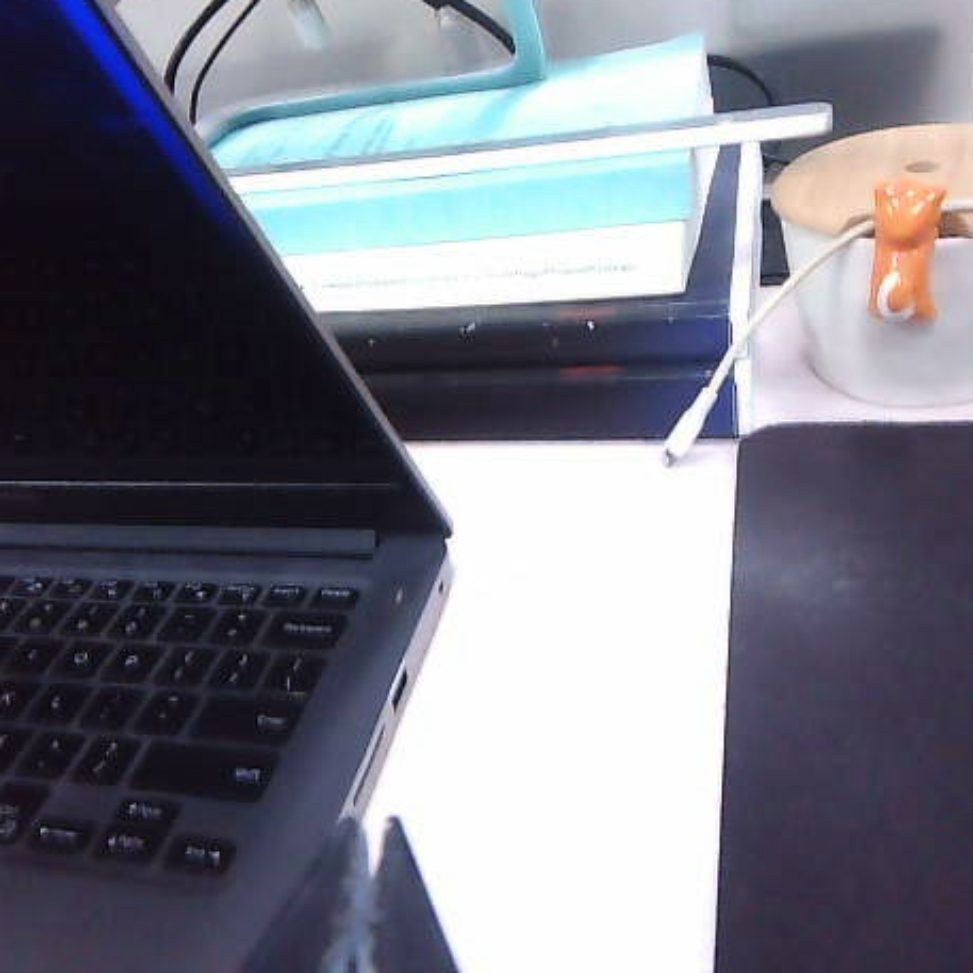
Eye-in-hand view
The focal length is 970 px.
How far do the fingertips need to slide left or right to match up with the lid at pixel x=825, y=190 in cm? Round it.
right 13 cm

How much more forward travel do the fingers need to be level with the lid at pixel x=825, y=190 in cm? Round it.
30 cm

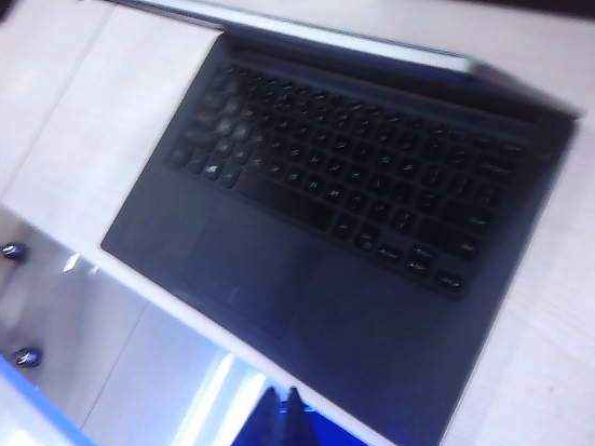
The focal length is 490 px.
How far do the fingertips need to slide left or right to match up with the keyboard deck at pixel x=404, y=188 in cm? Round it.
right 5 cm

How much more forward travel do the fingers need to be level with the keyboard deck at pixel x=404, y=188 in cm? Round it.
23 cm

